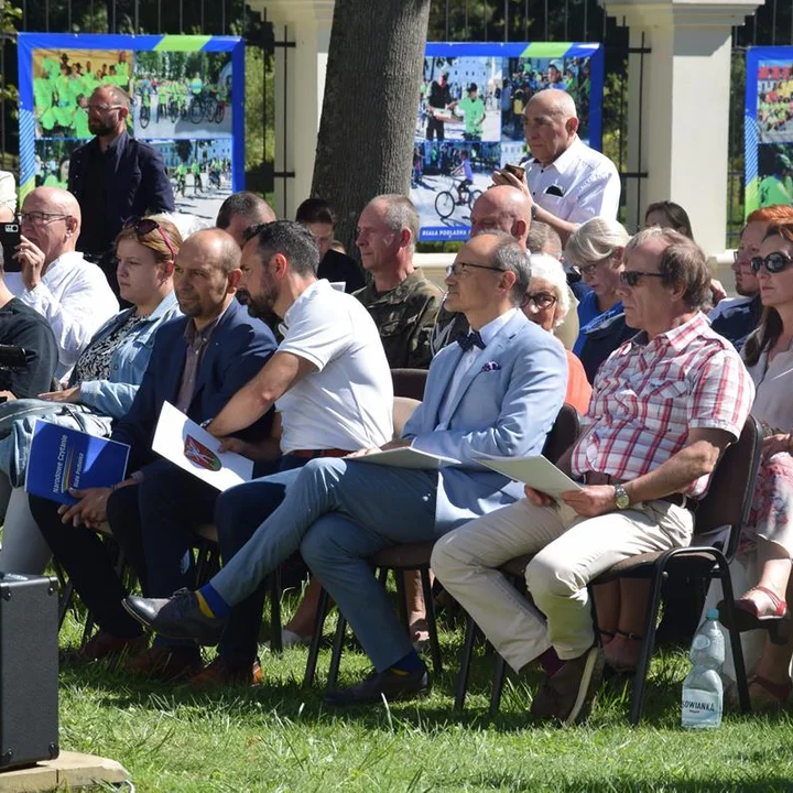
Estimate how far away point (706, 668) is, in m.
10.130
